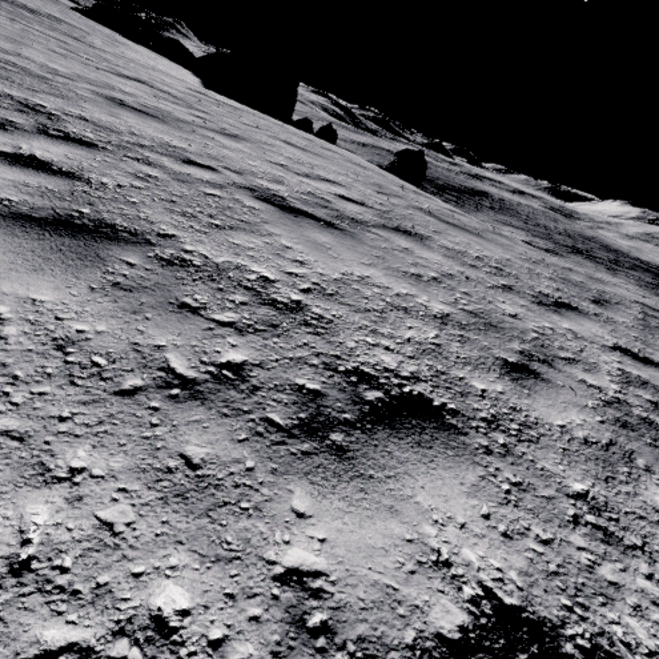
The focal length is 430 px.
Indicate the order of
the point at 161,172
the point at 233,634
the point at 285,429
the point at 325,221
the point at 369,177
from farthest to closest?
1. the point at 369,177
2. the point at 325,221
3. the point at 161,172
4. the point at 285,429
5. the point at 233,634

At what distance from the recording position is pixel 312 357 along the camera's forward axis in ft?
7.44

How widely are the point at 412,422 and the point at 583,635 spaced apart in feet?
3.06

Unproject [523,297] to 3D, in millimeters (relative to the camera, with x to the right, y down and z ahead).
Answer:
(2254, -386, 4893)

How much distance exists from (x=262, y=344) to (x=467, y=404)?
119 centimetres

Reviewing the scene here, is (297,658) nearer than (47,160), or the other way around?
(297,658)

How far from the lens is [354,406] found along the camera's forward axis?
6.70ft

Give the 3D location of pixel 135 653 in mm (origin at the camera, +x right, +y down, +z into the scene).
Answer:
(-430, 711, 1021)

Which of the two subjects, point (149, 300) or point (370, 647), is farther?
point (149, 300)

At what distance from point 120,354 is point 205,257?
47.7 inches

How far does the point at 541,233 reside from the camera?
56.1 m

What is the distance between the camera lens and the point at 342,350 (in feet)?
7.99

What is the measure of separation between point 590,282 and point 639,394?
4.81 metres

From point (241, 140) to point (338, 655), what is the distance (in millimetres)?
7901

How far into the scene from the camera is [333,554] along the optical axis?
4.54ft

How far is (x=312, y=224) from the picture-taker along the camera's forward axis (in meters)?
4.42

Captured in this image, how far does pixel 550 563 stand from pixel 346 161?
10.2 metres

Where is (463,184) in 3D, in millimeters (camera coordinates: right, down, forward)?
(22547, -24439, 69092)

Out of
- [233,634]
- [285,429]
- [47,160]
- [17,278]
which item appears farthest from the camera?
[47,160]

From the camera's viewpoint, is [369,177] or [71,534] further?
[369,177]

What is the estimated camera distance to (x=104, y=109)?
5.73 m

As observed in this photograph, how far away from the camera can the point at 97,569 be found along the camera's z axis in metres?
1.13

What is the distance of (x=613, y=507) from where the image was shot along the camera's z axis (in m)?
2.08
